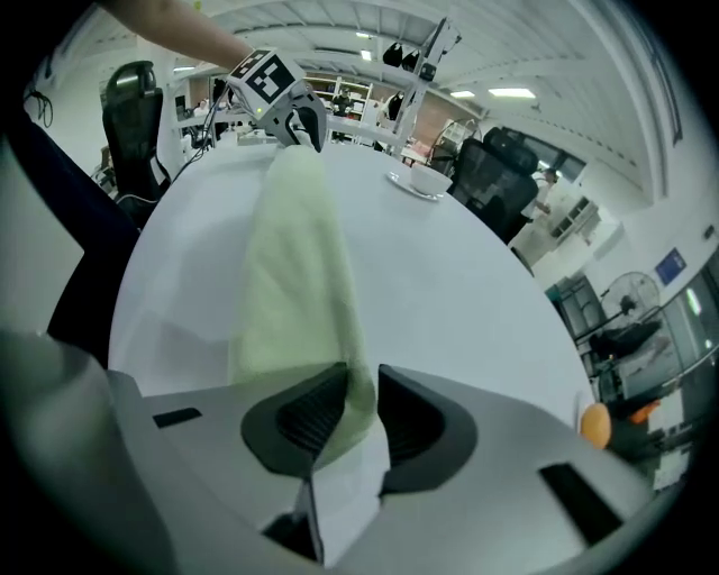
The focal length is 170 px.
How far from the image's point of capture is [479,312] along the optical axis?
18.4 cm

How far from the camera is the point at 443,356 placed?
0.464ft

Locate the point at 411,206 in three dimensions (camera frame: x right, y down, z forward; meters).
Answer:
(0.097, -0.151, 0.302)

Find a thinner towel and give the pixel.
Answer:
(292,270)

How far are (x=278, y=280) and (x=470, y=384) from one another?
20.1 centimetres

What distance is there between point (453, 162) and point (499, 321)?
1729mm

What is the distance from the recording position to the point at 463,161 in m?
0.743

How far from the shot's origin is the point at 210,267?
13.1 cm

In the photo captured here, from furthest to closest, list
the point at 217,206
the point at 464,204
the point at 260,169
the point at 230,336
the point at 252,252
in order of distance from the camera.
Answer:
the point at 464,204
the point at 260,169
the point at 217,206
the point at 252,252
the point at 230,336

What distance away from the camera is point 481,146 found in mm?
661

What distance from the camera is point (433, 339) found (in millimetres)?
149

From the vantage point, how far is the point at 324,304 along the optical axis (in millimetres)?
140

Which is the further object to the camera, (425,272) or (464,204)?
(464,204)

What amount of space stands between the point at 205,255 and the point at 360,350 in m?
0.180

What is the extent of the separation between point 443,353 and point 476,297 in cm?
10.6

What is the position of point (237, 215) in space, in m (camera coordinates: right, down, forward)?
(-0.159, -0.089, 0.180)

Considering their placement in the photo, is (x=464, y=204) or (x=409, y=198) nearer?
(x=409, y=198)

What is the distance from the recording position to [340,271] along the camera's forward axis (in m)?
0.156
